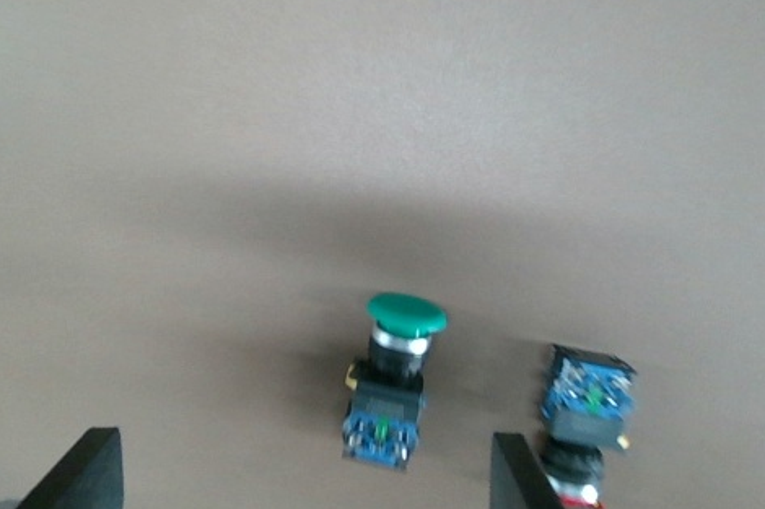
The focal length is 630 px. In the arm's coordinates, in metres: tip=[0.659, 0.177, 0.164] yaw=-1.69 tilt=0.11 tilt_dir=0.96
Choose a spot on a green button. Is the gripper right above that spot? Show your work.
Green button: pixel (402, 314)
Where the gripper would land: (361, 314)
Gap right in the image ~ 0.022 m
Gap up in the image ~ 0.007 m
Image right, in the arm's axes = (cos(yaw), sin(yaw)) = (cos(-1.69), sin(-1.69)) = (-0.119, -0.993)
Image up, in the arm's axes = (-sin(yaw), cos(yaw)) = (0.993, -0.119)
Move = gap right * image right + gap up * image up = 0.022 * (-0.119, -0.993) + 0.007 * (0.993, -0.119) = (0.004, -0.023) m
New position = tip + move = (0.659, 0.177) + (0.004, -0.023) = (0.663, 0.154) m
Length of the move = sqrt(0.004**2 + (-0.023)**2) = 0.023 m
Lined up (within 0.02 m)? 0.023 >= 0.02, so no
